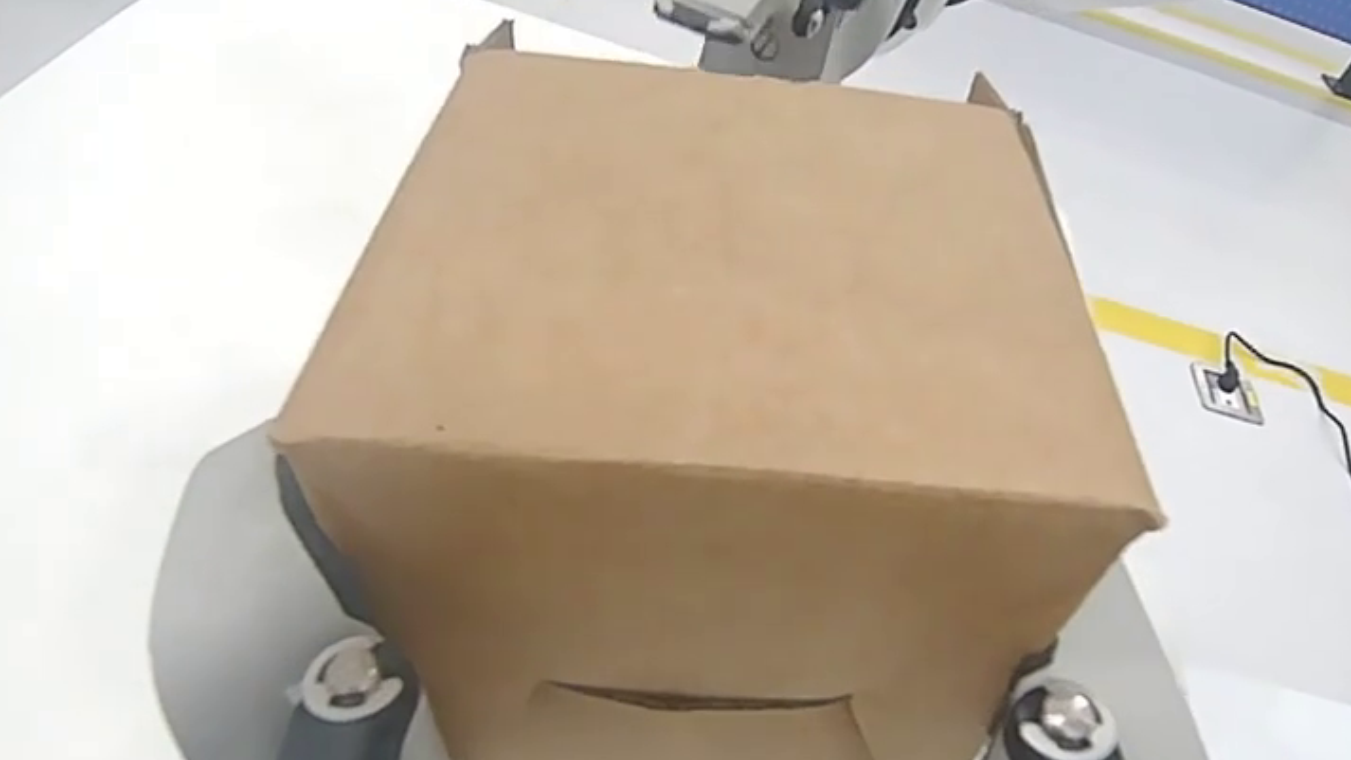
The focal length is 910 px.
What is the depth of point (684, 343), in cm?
9.5
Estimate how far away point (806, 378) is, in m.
0.09
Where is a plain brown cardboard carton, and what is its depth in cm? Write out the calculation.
Position in the image: (711, 429)
Endpoints: (287, 406), (1150, 491)
Span in the image = sqrt((1150 - 287)^2 + (491 - 406)^2) = 867 px
Physical span: about 8.3 cm
Depth = focal length * physical span / span in the image = 910 * 8.3 / 867 = 8.7 cm
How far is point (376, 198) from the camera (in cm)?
44.7
